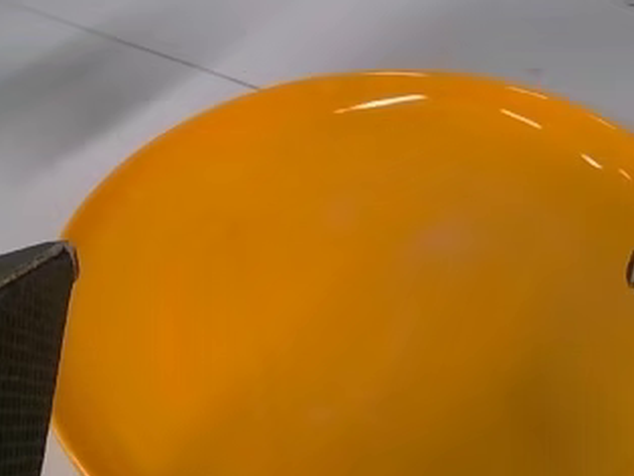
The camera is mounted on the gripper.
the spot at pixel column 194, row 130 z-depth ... 29.0 cm
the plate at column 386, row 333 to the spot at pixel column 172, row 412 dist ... 6.5 cm
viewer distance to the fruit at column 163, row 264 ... no fruit in view
